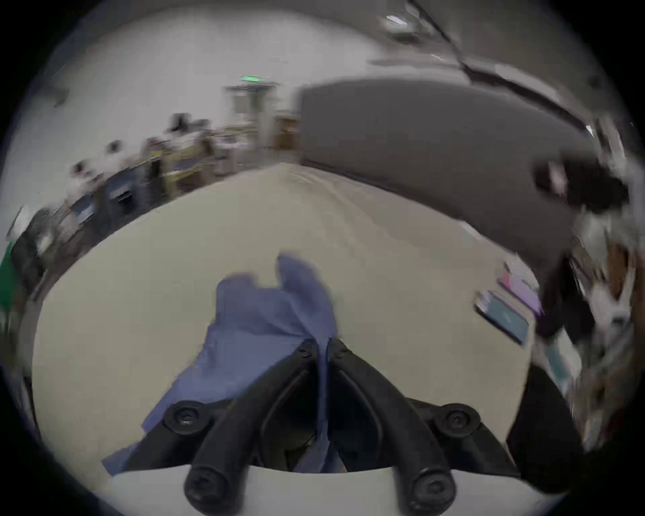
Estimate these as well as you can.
### Which one is more in the foreground, pixel (x=311, y=242) or pixel (x=164, y=165)?
pixel (x=311, y=242)

### What distance separates pixel (x=400, y=278) from the camera? A rough figure will do.
around 38 centimetres

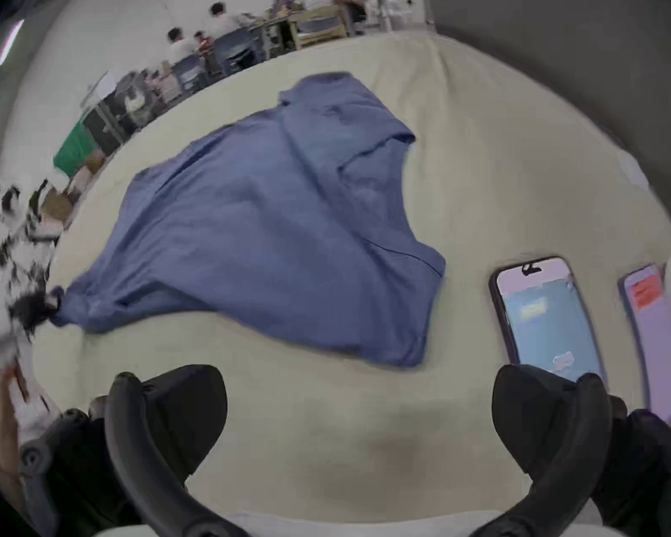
### Which one is more in the foreground, pixel (x=478, y=176) or pixel (x=302, y=407)?
pixel (x=302, y=407)

### What distance separates pixel (x=375, y=152) from the camera? A rough figure will do.
around 27 centimetres

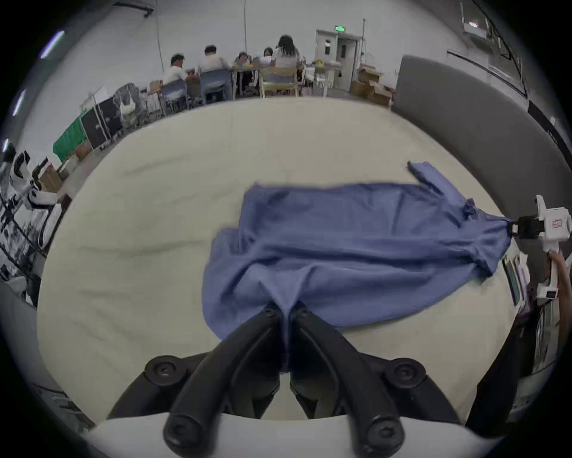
### Which one is more in the foreground, pixel (x=175, y=339) or pixel (x=172, y=193)?
pixel (x=175, y=339)

### What distance separates pixel (x=201, y=216) from the camera? A rough figure will do.
around 28 centimetres

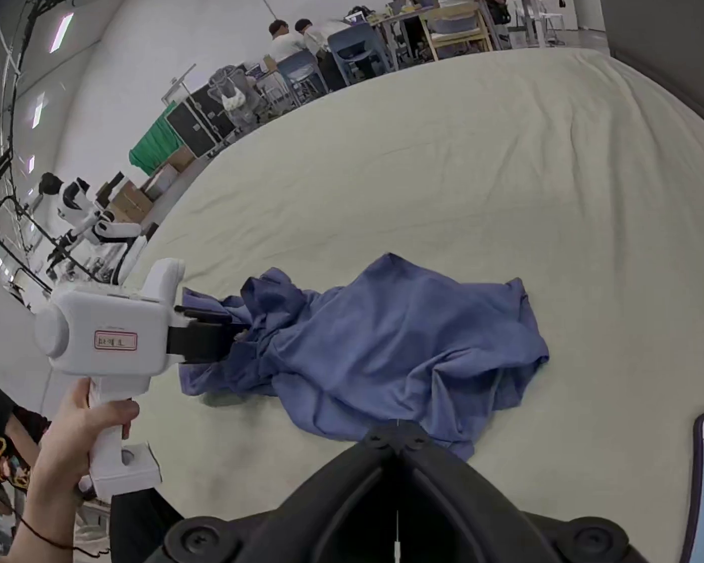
### Which one is more in the foreground, pixel (x=449, y=380) or pixel (x=552, y=241)?
pixel (x=449, y=380)

### What distance separates pixel (x=222, y=213) from the camera? A rough figure will do.
around 73 centimetres

